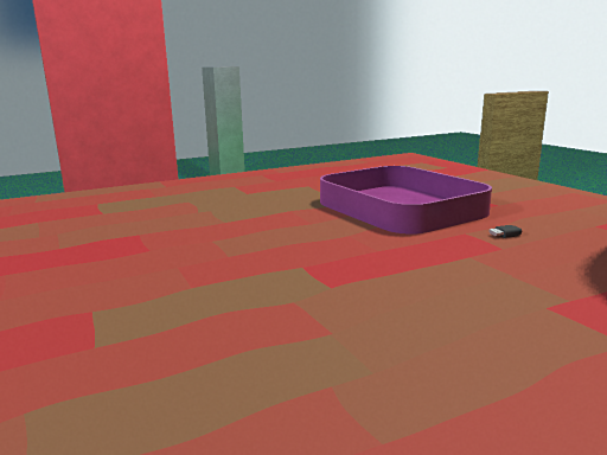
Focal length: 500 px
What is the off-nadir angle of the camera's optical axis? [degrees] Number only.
72
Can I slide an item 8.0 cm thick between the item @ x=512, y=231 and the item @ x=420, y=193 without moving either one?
No.
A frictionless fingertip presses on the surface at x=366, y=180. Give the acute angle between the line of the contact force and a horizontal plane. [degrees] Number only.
0
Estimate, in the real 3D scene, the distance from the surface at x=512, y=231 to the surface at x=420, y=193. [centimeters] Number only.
19.9
